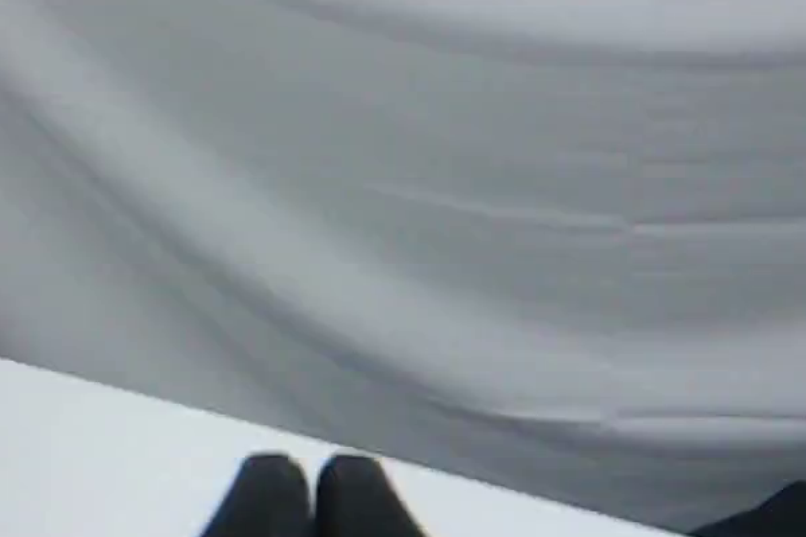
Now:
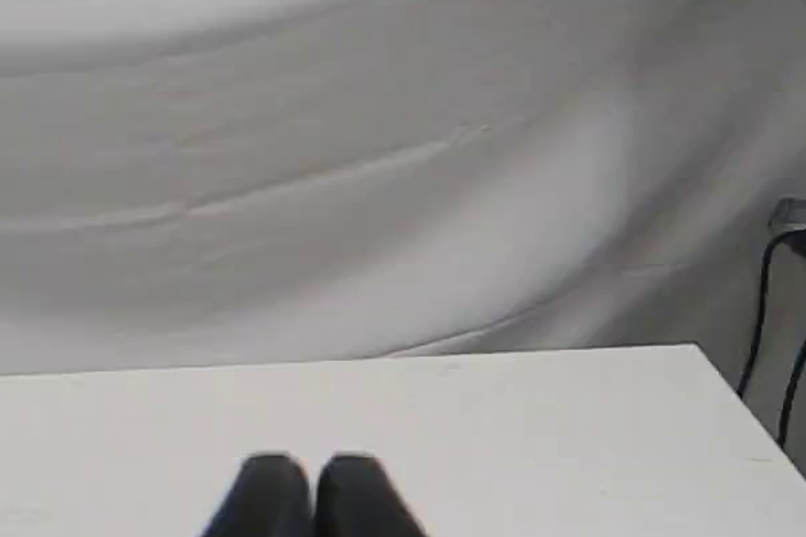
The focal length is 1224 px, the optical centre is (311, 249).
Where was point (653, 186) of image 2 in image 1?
out of view
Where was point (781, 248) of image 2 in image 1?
out of view
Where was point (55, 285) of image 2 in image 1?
[476, 264]
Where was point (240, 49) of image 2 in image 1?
[737, 79]
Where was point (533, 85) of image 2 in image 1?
out of view
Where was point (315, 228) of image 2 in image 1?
[766, 273]
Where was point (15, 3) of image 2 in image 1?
out of view
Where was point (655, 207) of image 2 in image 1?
out of view
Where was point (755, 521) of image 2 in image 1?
out of view
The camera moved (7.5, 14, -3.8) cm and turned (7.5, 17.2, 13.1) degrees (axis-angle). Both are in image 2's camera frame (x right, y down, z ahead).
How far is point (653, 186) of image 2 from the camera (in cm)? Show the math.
In image 1: out of view, so can't triangulate
Depth ≈ 125.8 cm
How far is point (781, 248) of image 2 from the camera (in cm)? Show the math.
In image 1: out of view, so can't triangulate
Depth ≈ 116.8 cm
